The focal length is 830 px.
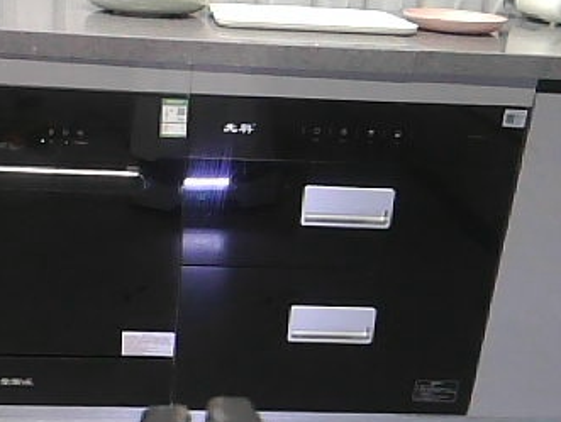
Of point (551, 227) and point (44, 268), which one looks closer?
point (44, 268)

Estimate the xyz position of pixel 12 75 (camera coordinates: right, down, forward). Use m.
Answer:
(-0.436, -0.222, 1.341)

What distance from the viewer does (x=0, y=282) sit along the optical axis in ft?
4.796

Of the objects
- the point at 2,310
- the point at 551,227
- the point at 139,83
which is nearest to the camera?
the point at 139,83

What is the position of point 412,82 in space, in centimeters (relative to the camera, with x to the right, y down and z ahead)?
(22.0, -21.6, 145.4)

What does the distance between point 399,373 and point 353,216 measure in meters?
0.353

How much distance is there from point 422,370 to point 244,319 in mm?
373

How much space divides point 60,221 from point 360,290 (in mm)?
569

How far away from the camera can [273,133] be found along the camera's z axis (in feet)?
4.757

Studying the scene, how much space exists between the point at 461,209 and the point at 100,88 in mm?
677

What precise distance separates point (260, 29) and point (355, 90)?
22.6 cm

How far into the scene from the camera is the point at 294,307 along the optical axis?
157.8 centimetres

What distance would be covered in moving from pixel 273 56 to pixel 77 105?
335 millimetres

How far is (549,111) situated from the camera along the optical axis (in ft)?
4.958

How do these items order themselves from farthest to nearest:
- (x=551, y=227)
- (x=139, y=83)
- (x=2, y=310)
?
(x=551, y=227)
(x=2, y=310)
(x=139, y=83)

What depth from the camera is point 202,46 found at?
136.9cm

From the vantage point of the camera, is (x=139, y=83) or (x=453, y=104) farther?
(x=453, y=104)

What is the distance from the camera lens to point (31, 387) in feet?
5.089

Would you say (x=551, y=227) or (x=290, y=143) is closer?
(x=290, y=143)

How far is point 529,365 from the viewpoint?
1.699 meters

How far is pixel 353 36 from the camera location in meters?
1.545

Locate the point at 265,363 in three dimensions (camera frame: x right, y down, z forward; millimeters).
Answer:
(-29, 295, 1612)

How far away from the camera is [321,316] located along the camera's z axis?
159.2 centimetres
